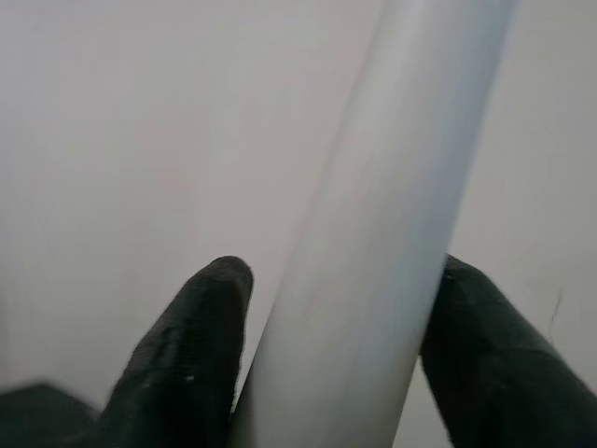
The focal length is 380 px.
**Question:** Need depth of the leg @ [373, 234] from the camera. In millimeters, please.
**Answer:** 70 millimeters

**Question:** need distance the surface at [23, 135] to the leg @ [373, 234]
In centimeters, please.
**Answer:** 105.5 centimeters

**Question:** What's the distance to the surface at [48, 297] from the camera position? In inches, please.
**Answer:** 33.1 inches

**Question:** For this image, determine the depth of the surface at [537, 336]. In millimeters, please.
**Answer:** 63 millimeters

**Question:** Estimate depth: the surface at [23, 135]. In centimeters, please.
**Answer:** 86.7 centimeters

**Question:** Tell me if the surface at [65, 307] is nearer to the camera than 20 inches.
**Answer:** No

